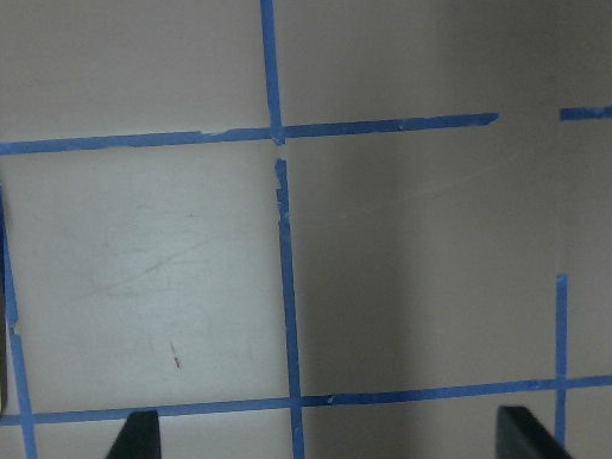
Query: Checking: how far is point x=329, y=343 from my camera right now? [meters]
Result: 0.492m.
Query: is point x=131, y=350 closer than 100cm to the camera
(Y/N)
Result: Y.
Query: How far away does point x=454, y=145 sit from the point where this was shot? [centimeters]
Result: 47.0cm.
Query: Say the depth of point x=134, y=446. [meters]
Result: 0.124m.
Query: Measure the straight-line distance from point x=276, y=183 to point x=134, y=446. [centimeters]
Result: 35.2cm.
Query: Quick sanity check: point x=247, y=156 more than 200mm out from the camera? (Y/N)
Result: Y.
